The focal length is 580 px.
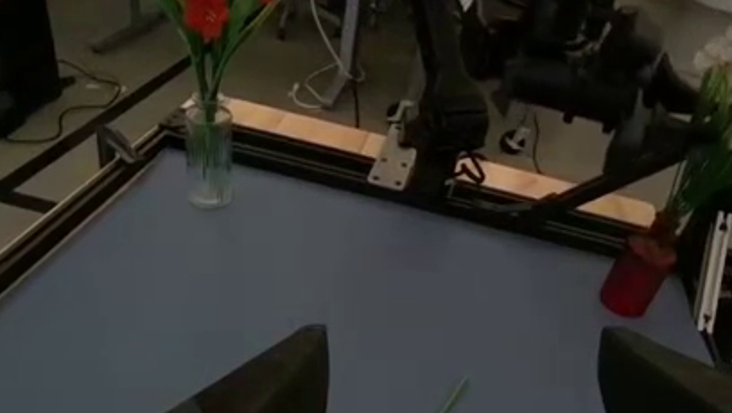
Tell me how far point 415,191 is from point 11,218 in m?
1.670

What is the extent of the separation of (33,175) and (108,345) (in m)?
1.895

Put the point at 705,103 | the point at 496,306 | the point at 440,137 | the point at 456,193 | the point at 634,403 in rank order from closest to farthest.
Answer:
the point at 634,403 < the point at 705,103 < the point at 496,306 < the point at 440,137 < the point at 456,193

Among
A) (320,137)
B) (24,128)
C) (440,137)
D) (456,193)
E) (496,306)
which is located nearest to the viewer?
(496,306)

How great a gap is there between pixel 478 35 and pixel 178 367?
43.5 cm

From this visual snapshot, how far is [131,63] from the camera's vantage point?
303.3cm

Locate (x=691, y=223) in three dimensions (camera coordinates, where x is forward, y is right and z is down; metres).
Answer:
(0.712, 0.419, 0.021)

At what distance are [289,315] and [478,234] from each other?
290 mm

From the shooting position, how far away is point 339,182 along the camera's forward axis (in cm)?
79.9

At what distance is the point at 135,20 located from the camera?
337.8 cm

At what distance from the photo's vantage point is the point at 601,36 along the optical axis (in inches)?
21.88

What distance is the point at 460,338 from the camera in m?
0.592

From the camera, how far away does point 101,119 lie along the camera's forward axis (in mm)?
2553

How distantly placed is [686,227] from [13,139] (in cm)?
238.1

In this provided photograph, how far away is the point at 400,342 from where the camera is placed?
1.899ft

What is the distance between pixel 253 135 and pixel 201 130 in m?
0.188

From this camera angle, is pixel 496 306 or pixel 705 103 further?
pixel 496 306

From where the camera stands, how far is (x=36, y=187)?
2.103m

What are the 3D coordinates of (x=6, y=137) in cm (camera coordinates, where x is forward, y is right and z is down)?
(233.2, -134.4, -25.3)

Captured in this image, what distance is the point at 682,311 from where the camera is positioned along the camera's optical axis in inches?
26.77

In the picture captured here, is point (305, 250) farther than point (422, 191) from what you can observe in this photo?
No

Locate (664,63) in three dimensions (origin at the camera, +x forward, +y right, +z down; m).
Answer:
(0.563, 0.297, -0.142)

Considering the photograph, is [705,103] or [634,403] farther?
[705,103]
